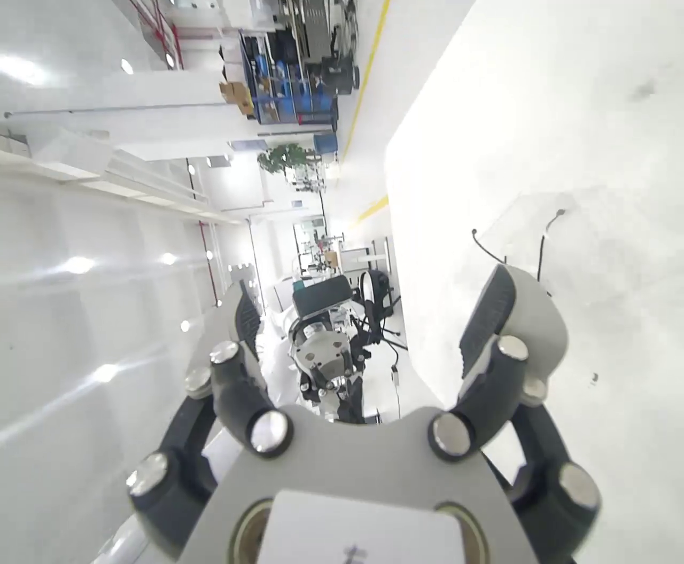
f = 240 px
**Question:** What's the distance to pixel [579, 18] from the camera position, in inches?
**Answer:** about 6.6 in

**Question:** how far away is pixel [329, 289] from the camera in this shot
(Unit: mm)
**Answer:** about 282 mm

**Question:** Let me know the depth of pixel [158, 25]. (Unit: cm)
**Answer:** about 463.0 cm

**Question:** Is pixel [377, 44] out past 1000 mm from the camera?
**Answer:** yes

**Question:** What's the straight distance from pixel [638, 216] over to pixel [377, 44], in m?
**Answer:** about 3.136 m

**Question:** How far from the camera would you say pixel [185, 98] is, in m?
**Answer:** about 4.295 m

